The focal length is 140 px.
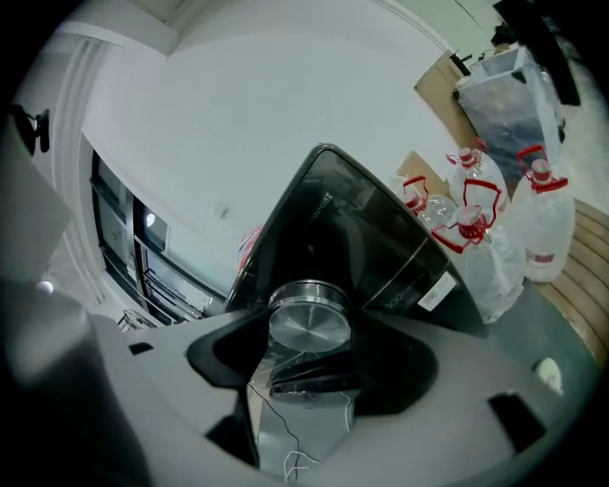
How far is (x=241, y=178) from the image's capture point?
0.763 meters

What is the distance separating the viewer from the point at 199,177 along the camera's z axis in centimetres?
75.3

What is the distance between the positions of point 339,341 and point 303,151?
81.9 centimetres

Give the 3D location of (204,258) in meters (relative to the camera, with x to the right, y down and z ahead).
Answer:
(-1.220, 0.195, 1.459)

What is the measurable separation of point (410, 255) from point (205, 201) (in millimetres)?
1100

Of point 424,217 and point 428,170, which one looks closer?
point 424,217

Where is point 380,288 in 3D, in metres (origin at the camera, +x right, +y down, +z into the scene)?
(0.052, 0.034, 0.095)

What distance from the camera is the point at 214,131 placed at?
63.0 cm

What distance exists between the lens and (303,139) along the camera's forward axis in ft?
2.179

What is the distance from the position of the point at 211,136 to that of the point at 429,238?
1061 millimetres

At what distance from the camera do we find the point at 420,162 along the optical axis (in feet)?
2.088

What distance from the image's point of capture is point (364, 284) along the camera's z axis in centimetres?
10.0

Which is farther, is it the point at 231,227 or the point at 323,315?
the point at 231,227

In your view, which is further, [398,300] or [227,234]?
[227,234]

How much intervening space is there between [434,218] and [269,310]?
2.132ft

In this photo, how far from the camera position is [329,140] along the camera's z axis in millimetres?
661

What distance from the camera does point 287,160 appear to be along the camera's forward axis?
716 mm

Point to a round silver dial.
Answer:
[307, 320]
